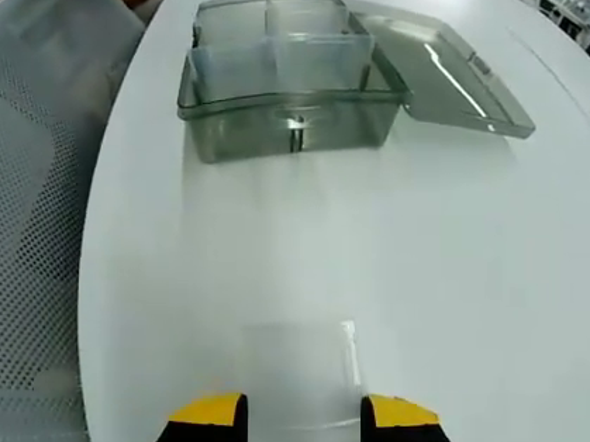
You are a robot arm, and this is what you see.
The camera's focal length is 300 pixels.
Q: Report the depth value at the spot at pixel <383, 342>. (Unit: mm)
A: ~124 mm
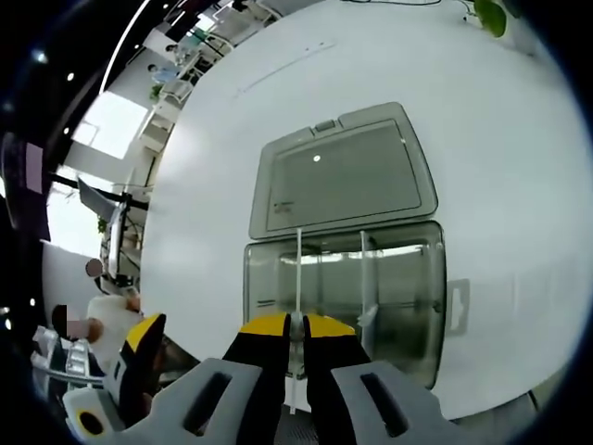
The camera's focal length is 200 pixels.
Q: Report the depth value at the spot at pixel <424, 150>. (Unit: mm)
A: ~149 mm
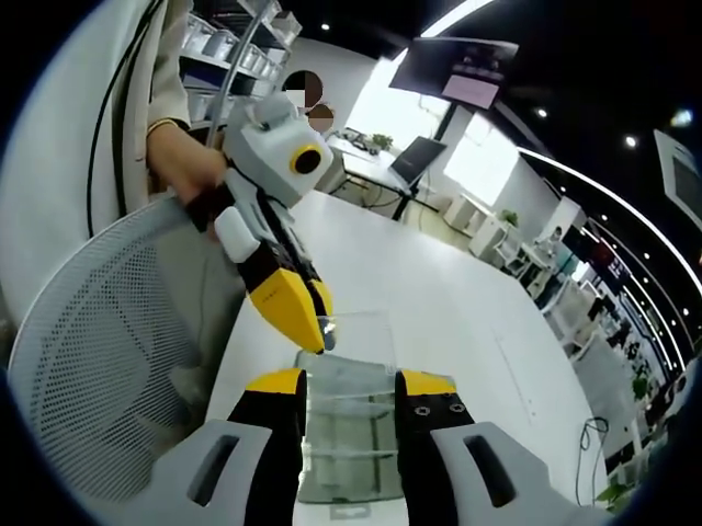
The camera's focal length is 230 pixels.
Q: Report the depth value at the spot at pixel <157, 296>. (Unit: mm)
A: ~166 mm
